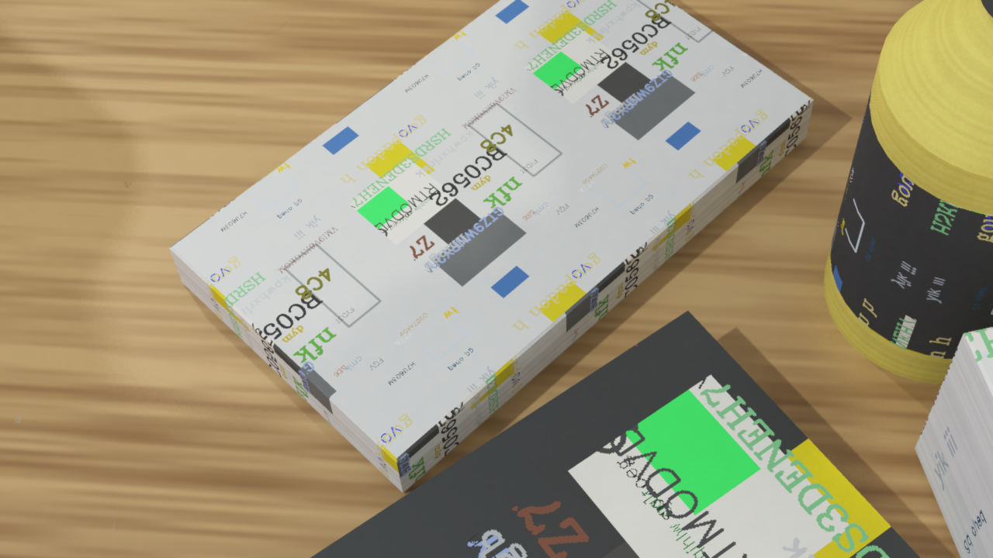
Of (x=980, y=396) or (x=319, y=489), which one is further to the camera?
(x=319, y=489)

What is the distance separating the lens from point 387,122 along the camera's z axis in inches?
19.46

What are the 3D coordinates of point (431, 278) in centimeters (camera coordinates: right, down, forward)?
(-1.9, 0.0, 46.1)

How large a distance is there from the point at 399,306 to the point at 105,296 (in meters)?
0.10

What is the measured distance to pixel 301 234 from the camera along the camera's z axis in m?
0.47

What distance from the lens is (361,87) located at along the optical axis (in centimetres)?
53.1

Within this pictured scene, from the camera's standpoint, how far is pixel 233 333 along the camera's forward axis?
0.48 m

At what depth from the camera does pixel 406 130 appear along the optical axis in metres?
0.49

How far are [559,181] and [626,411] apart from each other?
84 millimetres

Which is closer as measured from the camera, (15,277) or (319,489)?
(319,489)

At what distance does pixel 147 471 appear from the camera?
0.45m

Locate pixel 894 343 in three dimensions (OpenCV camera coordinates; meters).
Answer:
(0.117, 0.019, 0.449)

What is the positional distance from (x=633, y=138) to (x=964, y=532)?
15.7 centimetres

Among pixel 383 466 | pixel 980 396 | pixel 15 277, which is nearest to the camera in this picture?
pixel 980 396

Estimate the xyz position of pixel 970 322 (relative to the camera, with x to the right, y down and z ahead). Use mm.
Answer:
(132, 12, 429)

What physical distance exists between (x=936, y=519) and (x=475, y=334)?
0.464 feet

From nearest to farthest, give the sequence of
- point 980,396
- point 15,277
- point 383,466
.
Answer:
point 980,396, point 383,466, point 15,277

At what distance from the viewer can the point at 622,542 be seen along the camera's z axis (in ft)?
1.35

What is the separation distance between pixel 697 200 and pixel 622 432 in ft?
0.28

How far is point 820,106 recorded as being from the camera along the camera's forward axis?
0.52 metres

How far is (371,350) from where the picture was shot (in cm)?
44.8

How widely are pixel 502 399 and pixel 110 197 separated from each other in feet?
0.50

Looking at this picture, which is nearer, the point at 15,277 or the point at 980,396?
the point at 980,396
